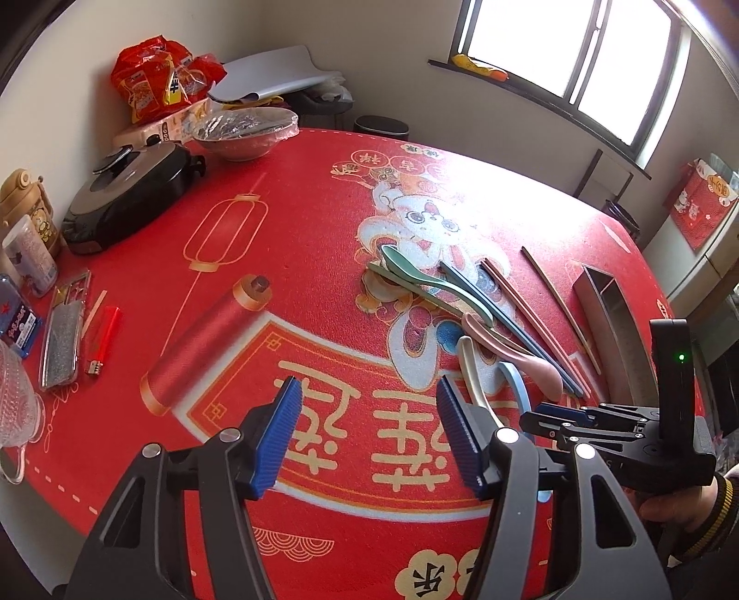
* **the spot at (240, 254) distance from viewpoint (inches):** 11.8
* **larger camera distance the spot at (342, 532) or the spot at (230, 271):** spot at (230, 271)
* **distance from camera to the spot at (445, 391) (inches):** 4.2
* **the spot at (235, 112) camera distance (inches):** 16.7
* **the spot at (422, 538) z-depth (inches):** 6.3
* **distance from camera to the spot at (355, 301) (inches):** 11.2
